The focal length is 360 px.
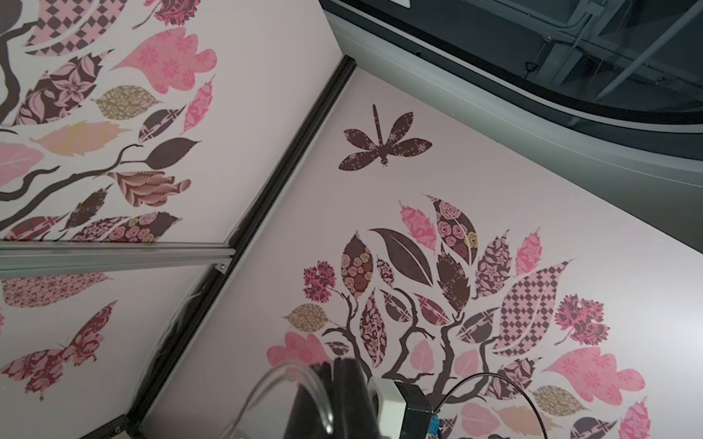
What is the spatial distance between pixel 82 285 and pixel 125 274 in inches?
3.14

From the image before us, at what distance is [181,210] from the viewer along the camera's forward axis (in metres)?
0.663

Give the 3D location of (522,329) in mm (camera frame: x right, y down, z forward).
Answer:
(329, 196, 748)

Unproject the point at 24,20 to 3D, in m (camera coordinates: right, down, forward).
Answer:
(-0.307, -0.174, 0.298)

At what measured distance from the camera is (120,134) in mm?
457

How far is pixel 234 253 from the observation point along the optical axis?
86.9 centimetres

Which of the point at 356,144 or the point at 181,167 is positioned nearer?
the point at 181,167

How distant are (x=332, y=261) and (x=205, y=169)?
0.346 meters

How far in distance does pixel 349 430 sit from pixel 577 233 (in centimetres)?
79.6

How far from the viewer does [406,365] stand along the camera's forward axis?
2.583ft

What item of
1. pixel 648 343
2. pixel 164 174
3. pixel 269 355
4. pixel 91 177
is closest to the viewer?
pixel 91 177

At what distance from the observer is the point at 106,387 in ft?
2.580

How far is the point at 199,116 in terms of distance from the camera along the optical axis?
560 millimetres

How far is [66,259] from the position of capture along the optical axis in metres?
0.455

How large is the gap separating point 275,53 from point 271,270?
0.473 meters

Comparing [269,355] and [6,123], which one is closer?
[6,123]

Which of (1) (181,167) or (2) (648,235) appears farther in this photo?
(2) (648,235)

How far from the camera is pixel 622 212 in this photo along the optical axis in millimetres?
726

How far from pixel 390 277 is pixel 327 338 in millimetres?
190

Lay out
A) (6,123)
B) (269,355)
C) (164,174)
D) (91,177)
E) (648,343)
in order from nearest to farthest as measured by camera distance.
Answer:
(6,123) → (91,177) → (164,174) → (648,343) → (269,355)

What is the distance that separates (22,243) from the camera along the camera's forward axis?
0.412 meters

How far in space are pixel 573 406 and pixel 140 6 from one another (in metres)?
0.916

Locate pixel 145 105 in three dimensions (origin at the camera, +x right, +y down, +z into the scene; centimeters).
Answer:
(-28.6, -14.8, 46.3)
